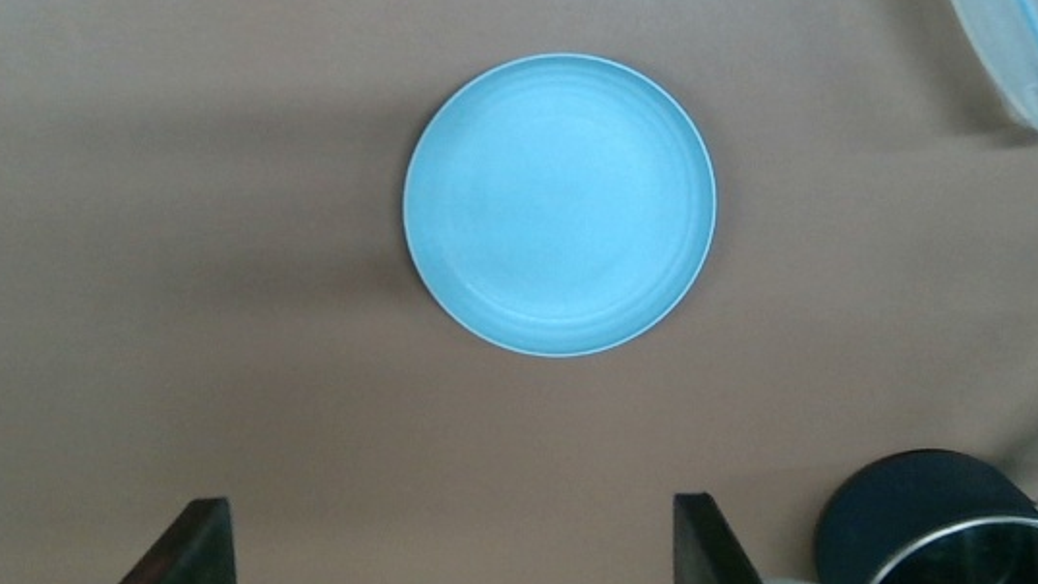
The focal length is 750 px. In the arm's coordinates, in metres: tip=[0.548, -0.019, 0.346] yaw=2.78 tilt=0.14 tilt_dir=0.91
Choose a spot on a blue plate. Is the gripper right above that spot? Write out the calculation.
Blue plate: pixel (563, 182)
Spot straight below the gripper: (505, 193)
Error right in the image ~ 0.038 m
Error up in the image ~ 0.007 m
Image right, in the arm's axes = (cos(yaw), sin(yaw)) = (cos(2.78), sin(2.78)) = (-0.935, 0.354)
Image up, in the arm's axes = (-sin(yaw), cos(yaw)) = (-0.354, -0.935)
Move = error right * image right + error up * image up = 0.038 * (-0.935, 0.354) + 0.007 * (-0.354, -0.935) = (-0.038, 0.007) m
Target = tip + move = (0.548, -0.019) + (-0.038, 0.007) = (0.510, -0.012) m
Distance to move = sqrt((-0.038)**2 + 0.007**2) = 0.039 m
Lined up (within 0.02 m)? 0.039 >= 0.02, so no
